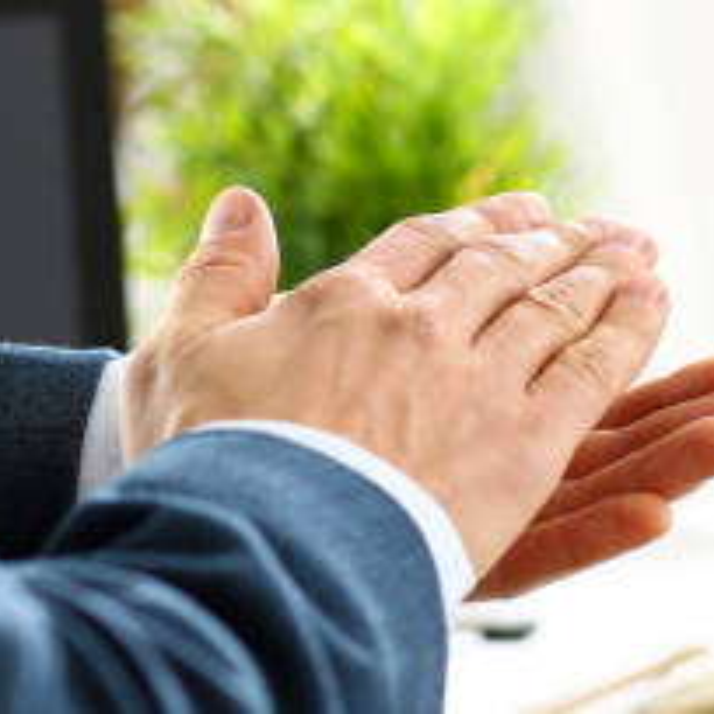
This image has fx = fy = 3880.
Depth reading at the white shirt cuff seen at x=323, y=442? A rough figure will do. about 75 cm
